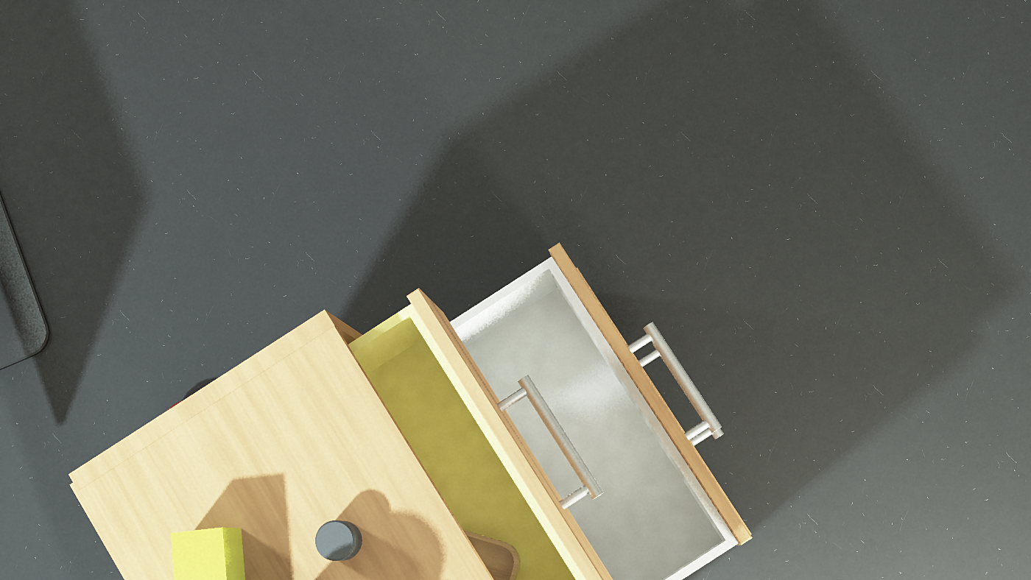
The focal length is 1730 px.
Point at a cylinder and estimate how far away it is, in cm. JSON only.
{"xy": [338, 540], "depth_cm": 132.6}
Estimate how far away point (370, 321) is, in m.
1.919
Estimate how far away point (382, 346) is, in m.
1.475
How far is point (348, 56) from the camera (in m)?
1.966
